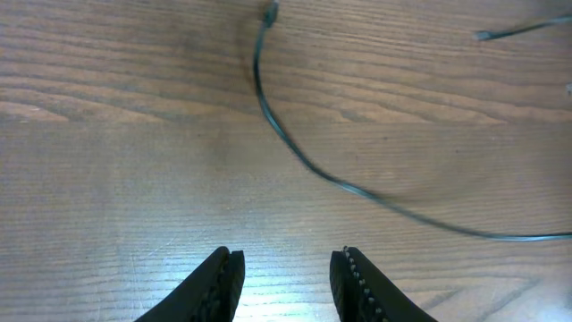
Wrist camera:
The vector from the surface at [518, 128] to the surface at [551, 56] has a length of 11.0cm.
Seen from the camera, the surface at [551, 56] lies further off than the surface at [321, 179] by about 7.9cm.
Out of the surface at [196, 207] and the surface at [494, 219], closest to the camera is the surface at [196, 207].
The depth of the surface at [369, 163] is 29.4cm.
Along the camera's viewing axis, the surface at [241, 24] is 27.6cm out.
distance from the surface at [241, 24] to the surface at [369, 163] is roughly 18.4cm
A straight line from the surface at [196, 207] to the surface at [321, 179] would be 11.8cm long.
Relative to the camera, the surface at [518, 128] sits at a depth of 34.0cm.
